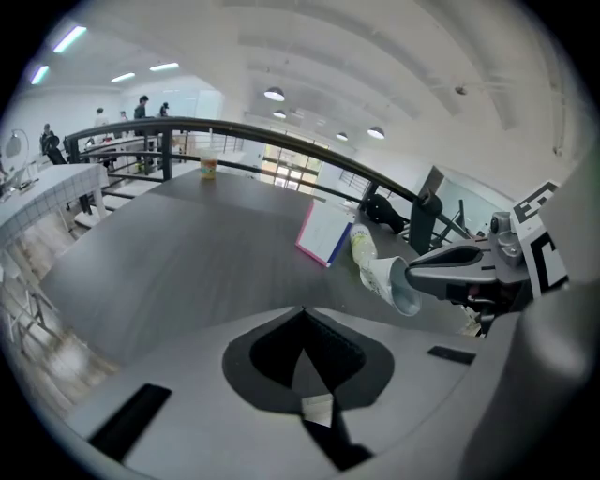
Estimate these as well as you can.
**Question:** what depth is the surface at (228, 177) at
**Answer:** Roughly 0.64 meters.

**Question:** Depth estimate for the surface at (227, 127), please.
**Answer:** I'd say 0.61 meters.

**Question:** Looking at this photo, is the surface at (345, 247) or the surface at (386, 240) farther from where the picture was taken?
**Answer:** It's the surface at (386, 240).

